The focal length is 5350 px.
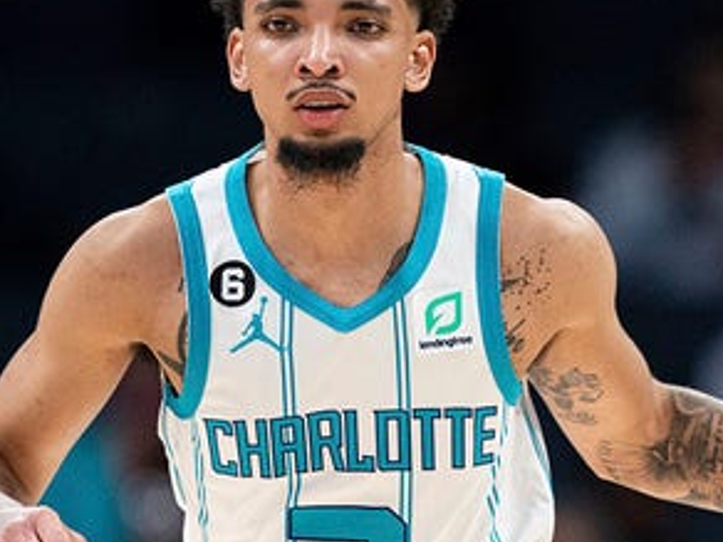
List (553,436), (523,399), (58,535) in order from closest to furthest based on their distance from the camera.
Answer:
(58,535), (523,399), (553,436)

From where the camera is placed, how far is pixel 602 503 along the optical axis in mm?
17114

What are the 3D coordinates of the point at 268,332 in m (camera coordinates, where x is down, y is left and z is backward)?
(0.11, 0.17, -9.85)

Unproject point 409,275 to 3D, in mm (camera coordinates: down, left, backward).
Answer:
(9, -90, -9953)

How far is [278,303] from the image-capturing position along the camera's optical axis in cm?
989

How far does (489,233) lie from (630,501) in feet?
23.0

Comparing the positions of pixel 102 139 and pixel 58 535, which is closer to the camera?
pixel 58 535

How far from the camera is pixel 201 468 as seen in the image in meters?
9.99

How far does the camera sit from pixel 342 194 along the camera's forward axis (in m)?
9.99

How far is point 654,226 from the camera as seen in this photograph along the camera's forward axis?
1916 cm

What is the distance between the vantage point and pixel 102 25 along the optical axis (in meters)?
20.9

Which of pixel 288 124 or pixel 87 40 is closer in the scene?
pixel 288 124

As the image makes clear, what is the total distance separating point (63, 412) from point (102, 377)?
0.10 metres

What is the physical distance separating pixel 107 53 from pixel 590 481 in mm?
3663

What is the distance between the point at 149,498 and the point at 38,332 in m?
6.84

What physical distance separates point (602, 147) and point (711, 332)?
3.70 ft

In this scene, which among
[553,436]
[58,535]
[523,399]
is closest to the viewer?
[58,535]

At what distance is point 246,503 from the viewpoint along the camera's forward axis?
9.88m

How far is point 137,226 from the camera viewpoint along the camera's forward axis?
33.0 feet

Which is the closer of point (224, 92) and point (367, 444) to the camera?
point (367, 444)

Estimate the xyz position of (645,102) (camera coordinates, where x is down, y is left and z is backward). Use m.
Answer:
(-0.63, -1.06, -20.08)

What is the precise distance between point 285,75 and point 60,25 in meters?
11.4

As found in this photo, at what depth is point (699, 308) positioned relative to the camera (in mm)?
18877
